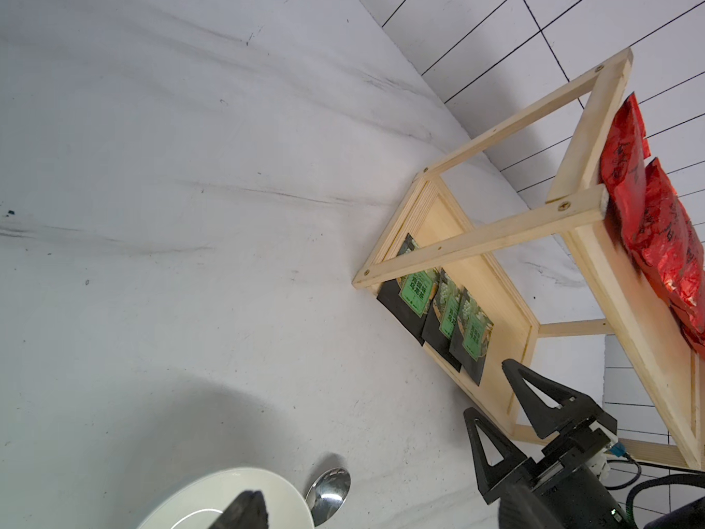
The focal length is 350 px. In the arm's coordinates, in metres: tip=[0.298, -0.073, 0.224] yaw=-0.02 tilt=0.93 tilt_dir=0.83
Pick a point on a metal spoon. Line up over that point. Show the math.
Metal spoon: at (330, 487)
Spot straight below the gripper: (181, 421)
Error right in the picture: about 0.112 m
Error up in the picture: about -0.058 m
Picture right, in the arm's axes = (cos(yaw), sin(yaw)) = (cos(-0.02), sin(-0.02)) = (1.000, -0.020)
Picture up, in the arm's axes = (-sin(yaw), cos(yaw)) = (0.020, 1.000)
Move = error right * picture right + error up * picture up = 0.112 * (1.000, -0.020) + (-0.058) * (0.020, 1.000) = (0.111, -0.060) m
Goal = tip + move = (0.298, -0.073) + (0.111, -0.060) = (0.409, -0.133) m
Distance to move = sqrt(0.111^2 + (-0.060)^2) = 0.126 m
Already lined up (within 0.02 m)? 0.126 >= 0.02, so no
